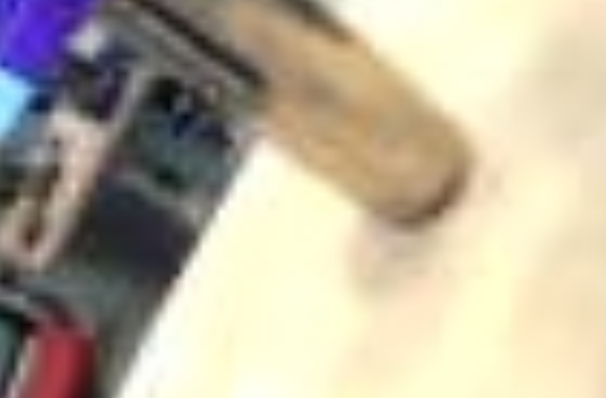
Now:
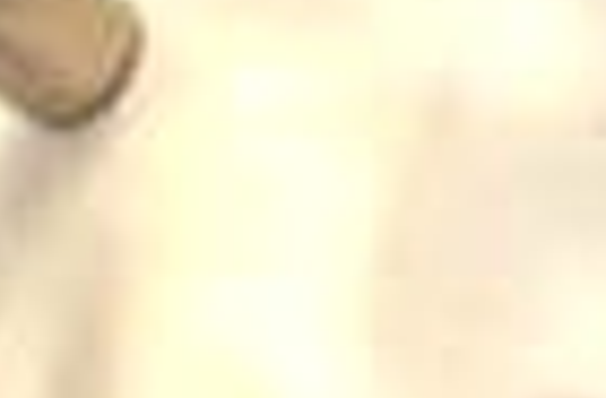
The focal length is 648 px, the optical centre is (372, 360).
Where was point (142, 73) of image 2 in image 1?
[472, 185]
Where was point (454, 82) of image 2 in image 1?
out of view
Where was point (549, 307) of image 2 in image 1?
out of view
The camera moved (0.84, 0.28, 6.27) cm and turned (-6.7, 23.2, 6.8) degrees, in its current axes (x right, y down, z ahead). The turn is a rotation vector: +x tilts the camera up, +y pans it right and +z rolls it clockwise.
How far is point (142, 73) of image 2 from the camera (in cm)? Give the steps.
Match in image 1: (472, 185)
Lens distortion: too large to triangulate
Depth ≈ 38.3 cm
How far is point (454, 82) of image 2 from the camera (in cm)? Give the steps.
Match in image 1: out of view, so can't triangulate
Depth ≈ 29.1 cm
